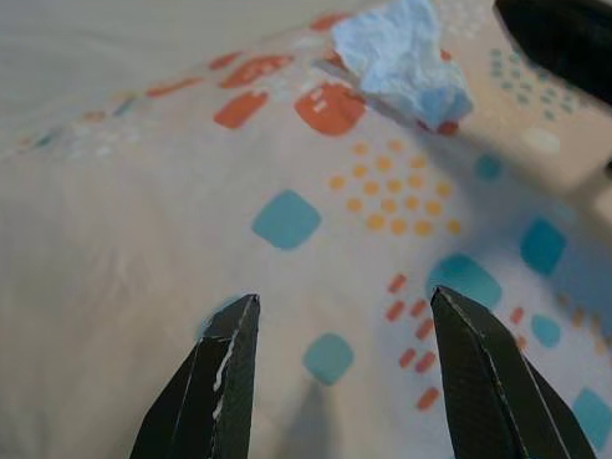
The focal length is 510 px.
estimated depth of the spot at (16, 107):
17 in
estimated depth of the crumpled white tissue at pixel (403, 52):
10 in
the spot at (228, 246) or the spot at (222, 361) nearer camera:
the spot at (222, 361)
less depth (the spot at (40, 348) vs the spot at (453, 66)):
the spot at (40, 348)
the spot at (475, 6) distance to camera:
13 in
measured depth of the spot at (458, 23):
12 in
